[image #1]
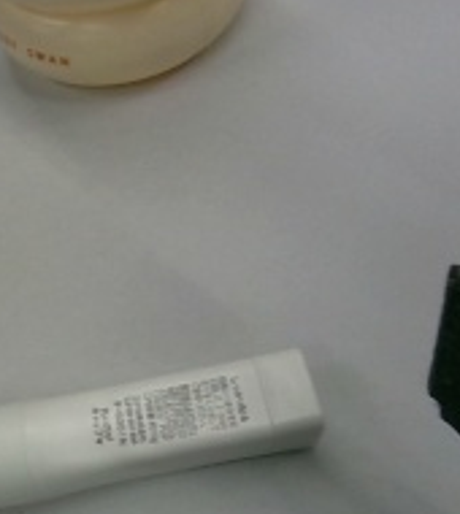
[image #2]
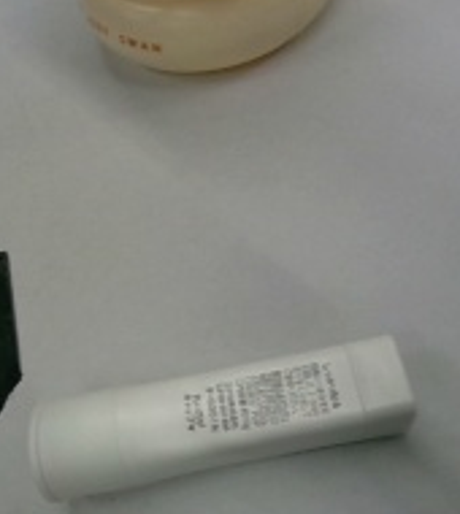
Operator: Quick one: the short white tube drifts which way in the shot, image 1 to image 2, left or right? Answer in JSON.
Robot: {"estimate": "right"}
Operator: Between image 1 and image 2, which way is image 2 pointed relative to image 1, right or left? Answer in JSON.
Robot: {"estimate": "left"}
